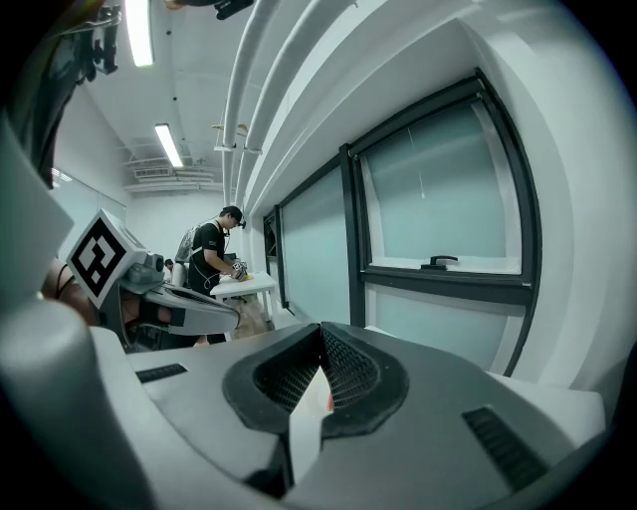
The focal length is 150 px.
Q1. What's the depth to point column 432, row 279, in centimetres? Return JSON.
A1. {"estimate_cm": 56.6}

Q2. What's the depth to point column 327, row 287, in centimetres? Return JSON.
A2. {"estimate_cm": 138.1}

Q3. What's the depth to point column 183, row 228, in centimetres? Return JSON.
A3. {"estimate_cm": 276.7}

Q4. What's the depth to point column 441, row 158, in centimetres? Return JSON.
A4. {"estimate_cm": 50.1}

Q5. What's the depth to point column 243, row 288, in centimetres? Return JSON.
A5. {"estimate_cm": 121.7}

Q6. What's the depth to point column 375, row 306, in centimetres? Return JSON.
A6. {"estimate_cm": 92.3}

